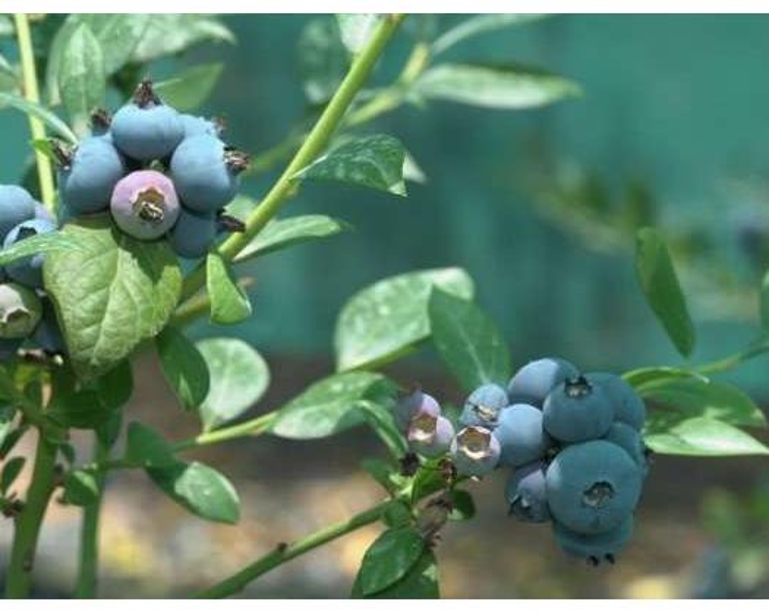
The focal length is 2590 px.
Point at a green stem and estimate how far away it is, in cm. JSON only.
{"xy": [303, 150], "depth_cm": 46.7}
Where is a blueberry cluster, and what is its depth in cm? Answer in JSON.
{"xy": [548, 449], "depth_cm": 46.2}
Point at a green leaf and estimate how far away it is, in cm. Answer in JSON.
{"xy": [110, 292], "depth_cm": 44.3}
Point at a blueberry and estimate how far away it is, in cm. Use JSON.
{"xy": [592, 487], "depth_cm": 44.5}
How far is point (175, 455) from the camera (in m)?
0.516
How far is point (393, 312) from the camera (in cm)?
57.2
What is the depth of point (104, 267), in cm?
44.4
